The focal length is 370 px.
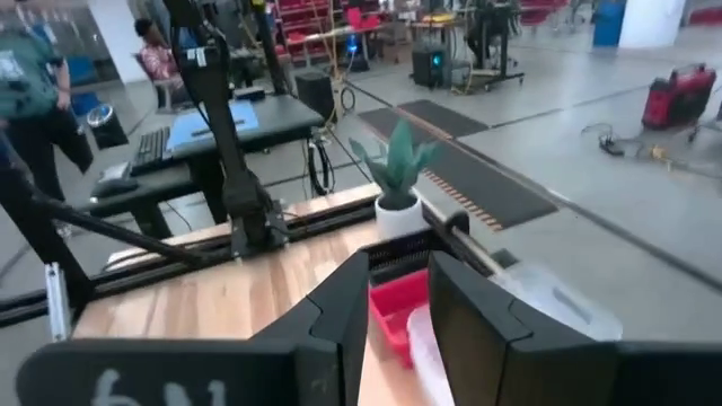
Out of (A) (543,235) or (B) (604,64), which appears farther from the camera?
(B) (604,64)

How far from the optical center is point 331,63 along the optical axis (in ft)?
18.227

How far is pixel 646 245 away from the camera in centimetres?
214.4

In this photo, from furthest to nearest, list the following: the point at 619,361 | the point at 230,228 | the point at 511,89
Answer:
the point at 511,89, the point at 230,228, the point at 619,361

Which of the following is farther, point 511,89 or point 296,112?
point 511,89

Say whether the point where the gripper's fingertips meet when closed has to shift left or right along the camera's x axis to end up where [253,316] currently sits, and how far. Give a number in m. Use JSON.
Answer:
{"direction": "left", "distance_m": 0.215}

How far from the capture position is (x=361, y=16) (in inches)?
210.41

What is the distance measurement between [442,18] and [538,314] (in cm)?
576.2

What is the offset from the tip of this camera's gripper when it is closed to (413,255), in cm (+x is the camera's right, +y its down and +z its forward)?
(8.6, 8.2, 61.9)

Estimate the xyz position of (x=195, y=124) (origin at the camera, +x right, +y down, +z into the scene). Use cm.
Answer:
(-66.1, -31.4, 141.8)

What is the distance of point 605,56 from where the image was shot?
5.431 metres

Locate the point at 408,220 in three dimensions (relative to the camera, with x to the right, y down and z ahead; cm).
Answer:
(9.2, 3.2, 76.9)

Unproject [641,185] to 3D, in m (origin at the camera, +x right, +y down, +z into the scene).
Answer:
(2.084, -0.148, 2.726)

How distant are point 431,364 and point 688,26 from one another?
7.093 metres

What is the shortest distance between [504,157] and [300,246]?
2.993m

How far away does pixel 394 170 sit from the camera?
73.0 centimetres

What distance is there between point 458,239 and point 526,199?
7.234 feet

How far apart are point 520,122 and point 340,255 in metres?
3.930

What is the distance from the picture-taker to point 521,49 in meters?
6.152

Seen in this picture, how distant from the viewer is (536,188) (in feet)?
9.196

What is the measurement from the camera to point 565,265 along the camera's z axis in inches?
82.14

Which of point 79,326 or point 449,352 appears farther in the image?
point 79,326

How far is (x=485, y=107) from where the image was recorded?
4390mm

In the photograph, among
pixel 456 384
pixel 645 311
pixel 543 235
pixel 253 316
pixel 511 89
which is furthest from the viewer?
pixel 511 89

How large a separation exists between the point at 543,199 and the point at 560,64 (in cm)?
369.1

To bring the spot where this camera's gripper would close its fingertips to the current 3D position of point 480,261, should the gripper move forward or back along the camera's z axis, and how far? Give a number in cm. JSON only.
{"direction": "forward", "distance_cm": 56.4}

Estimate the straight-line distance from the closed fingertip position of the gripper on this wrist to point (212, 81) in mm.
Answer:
665
